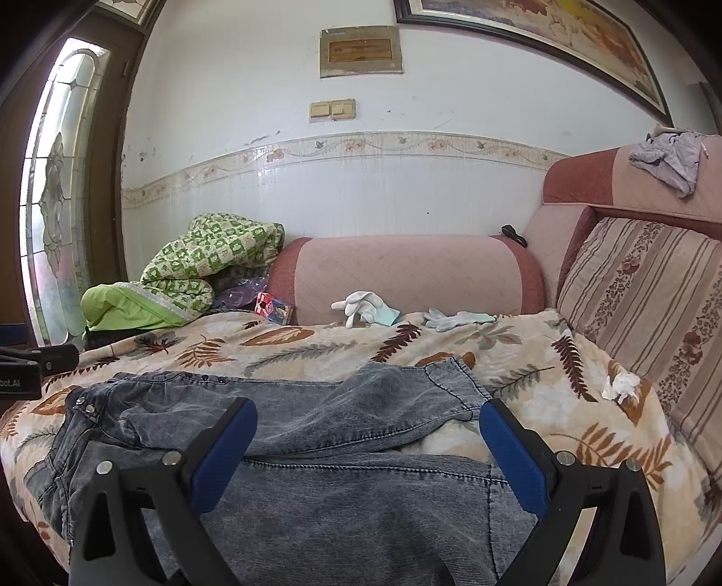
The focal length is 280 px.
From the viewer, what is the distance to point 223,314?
681 millimetres

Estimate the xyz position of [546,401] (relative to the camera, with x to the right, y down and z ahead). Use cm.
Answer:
(26.4, 12.1, 33.0)

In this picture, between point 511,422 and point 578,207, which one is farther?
point 578,207

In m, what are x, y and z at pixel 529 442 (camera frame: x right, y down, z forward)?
(0.056, 0.042, 0.076)

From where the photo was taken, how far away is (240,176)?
90.2cm

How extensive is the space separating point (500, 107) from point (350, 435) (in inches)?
48.04

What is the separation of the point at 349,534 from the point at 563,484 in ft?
0.632

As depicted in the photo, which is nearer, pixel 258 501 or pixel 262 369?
pixel 258 501

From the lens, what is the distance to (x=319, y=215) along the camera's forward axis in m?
0.944

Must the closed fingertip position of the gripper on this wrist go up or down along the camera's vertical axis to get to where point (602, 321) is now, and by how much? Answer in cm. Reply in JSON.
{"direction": "up", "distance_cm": 3.0}

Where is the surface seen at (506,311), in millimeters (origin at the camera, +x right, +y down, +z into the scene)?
(387, -20, 700)

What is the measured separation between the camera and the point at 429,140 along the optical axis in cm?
84.2

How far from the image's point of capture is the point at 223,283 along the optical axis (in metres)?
0.767

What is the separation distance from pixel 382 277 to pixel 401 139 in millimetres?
566

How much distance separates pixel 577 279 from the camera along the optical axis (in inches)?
22.74

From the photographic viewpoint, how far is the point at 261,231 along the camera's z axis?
29.54 inches

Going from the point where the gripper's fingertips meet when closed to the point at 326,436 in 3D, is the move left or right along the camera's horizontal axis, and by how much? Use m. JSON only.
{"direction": "left", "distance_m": 0.042}

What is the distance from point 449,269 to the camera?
713 millimetres

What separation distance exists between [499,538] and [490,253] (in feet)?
2.399

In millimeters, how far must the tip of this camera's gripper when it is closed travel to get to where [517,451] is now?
74

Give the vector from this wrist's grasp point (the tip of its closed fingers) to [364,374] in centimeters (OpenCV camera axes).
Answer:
(-0.3, 4.2, 25.7)

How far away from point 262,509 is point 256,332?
1.674 feet

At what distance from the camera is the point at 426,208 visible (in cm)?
92.3

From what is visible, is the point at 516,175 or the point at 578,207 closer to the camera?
the point at 578,207

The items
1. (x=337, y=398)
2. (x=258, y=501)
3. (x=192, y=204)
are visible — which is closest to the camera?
(x=258, y=501)

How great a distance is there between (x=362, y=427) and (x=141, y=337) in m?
0.628

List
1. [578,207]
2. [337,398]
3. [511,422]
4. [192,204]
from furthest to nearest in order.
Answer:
[192,204] > [578,207] > [337,398] > [511,422]
